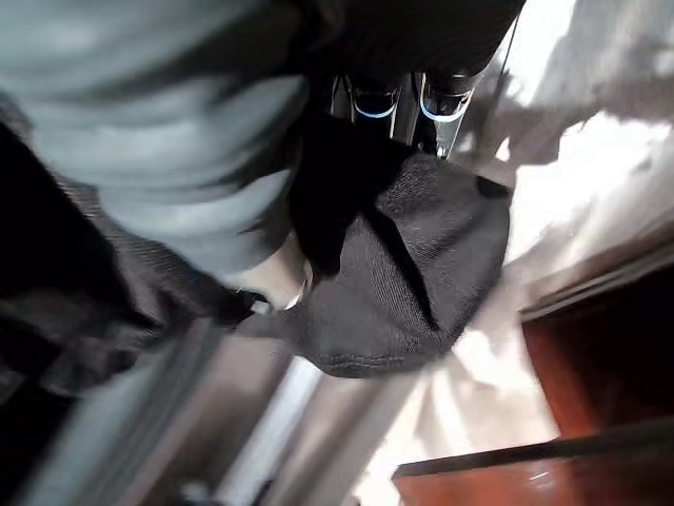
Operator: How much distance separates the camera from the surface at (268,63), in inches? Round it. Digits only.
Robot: 2
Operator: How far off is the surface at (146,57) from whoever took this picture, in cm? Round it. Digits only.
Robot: 4
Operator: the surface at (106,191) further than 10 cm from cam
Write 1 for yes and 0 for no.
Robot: 0
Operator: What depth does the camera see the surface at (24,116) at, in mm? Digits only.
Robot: 48
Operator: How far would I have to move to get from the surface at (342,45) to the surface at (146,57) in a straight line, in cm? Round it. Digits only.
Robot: 6
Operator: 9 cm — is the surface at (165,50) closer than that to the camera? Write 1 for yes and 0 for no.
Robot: 1
